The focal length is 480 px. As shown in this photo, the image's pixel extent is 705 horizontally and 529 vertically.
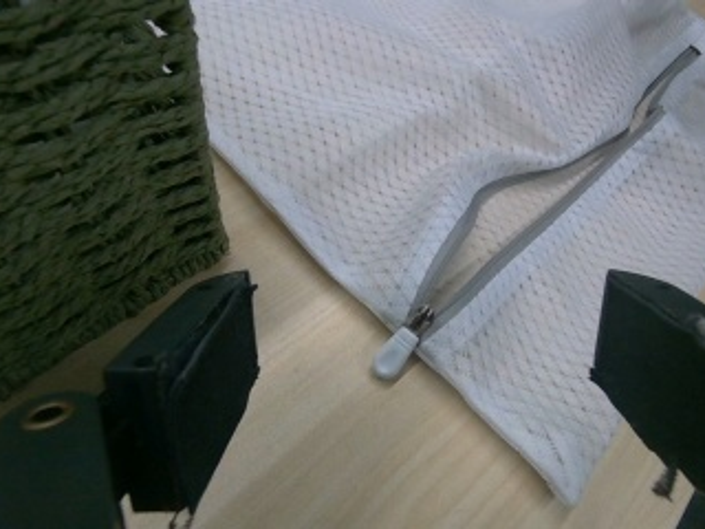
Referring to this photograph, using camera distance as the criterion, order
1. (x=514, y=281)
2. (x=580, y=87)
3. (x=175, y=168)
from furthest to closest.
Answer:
1. (x=580, y=87)
2. (x=514, y=281)
3. (x=175, y=168)

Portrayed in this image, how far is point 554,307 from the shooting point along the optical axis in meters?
0.198

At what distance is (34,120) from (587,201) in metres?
0.226

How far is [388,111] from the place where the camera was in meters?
0.239

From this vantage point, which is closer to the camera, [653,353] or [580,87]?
[653,353]

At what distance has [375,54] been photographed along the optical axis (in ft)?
0.852

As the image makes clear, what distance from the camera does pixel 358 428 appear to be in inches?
6.41

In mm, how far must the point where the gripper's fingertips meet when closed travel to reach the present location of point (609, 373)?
41

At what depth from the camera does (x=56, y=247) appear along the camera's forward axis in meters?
0.130

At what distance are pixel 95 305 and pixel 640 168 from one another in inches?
10.75

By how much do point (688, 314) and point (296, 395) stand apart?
0.124 metres

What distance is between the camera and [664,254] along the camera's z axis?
22.8 centimetres

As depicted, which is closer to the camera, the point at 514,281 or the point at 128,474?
the point at 128,474

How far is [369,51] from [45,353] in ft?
0.675

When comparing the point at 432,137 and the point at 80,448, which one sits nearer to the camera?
the point at 80,448

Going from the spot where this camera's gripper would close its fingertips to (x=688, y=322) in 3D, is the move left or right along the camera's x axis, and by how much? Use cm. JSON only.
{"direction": "right", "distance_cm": 3.5}

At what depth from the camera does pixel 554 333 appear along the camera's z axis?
0.191m

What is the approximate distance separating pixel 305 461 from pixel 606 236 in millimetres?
176

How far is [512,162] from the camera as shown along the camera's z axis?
234 mm

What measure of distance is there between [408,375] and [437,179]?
9.5cm

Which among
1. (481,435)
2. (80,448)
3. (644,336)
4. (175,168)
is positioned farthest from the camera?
(481,435)

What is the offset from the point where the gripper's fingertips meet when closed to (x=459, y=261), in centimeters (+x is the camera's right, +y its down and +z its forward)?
(2.8, -0.9, 9.3)

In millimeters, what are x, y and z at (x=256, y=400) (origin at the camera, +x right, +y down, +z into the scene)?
(-32, 46, 164)

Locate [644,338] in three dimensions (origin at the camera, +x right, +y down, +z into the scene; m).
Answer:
(0.051, 0.013, 0.080)

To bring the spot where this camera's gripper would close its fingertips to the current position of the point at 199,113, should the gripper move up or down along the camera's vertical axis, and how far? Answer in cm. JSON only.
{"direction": "up", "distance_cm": 4.8}

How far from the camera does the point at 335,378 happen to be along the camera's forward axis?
17.1 centimetres

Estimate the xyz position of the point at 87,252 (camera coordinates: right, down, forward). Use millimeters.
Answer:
(-74, -3, 140)
